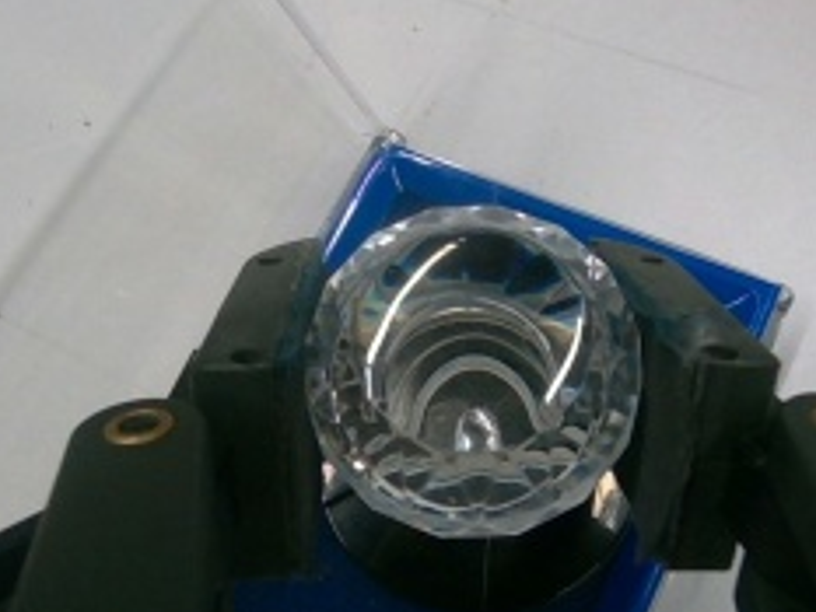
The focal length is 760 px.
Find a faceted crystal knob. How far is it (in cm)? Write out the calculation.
Location: (471, 337)
Edge pixels: (474, 208), (474, 536)
Apparent size = 536 - 208 = 328 px
Real size ~ 4.3 cm
Depth = focal length * real size / apparent size = 760 * 4.3 / 328 = 10.0 cm
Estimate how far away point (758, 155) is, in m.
0.16
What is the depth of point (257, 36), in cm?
19.2
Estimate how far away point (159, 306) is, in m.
0.17
